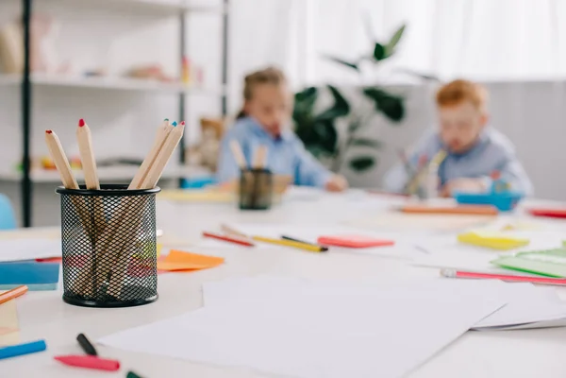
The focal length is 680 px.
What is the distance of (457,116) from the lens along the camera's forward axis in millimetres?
2635

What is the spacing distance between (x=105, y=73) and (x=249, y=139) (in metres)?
0.97

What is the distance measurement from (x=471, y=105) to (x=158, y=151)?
7.06ft

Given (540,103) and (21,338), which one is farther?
(540,103)

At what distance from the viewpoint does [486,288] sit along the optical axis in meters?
0.77

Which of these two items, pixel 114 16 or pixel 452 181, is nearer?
pixel 452 181

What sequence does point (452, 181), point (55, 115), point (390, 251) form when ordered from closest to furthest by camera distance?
point (390, 251)
point (452, 181)
point (55, 115)

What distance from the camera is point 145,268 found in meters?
0.70

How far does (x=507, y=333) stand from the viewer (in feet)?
2.04

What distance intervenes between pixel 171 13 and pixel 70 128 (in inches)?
35.3

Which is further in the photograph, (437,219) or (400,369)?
(437,219)

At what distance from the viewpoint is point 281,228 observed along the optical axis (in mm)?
1283

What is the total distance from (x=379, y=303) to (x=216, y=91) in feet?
10.3

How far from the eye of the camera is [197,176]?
3.53 m

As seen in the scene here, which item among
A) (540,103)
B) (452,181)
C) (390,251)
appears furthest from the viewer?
(540,103)

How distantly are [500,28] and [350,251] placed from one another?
2.39 m

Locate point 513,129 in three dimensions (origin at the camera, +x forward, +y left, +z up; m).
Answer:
(3.09, -1.05, 0.27)

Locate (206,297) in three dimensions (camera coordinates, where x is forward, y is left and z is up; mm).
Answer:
(717, 81, -114)

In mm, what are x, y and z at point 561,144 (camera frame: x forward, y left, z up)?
(2930, -1205, 194)

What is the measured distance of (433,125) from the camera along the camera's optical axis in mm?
3375

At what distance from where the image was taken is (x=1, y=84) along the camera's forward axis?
130 inches

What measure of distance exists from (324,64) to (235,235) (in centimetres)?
298

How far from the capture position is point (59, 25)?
11.6 ft
